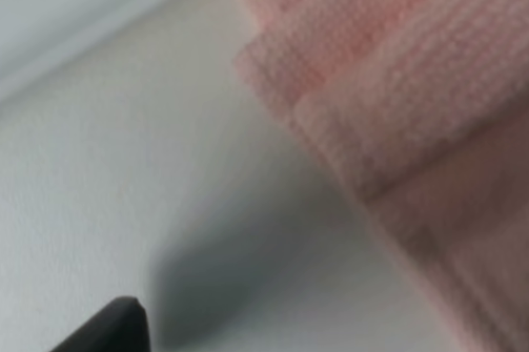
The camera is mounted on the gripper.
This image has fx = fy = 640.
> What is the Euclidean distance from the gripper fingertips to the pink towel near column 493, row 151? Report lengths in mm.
43mm
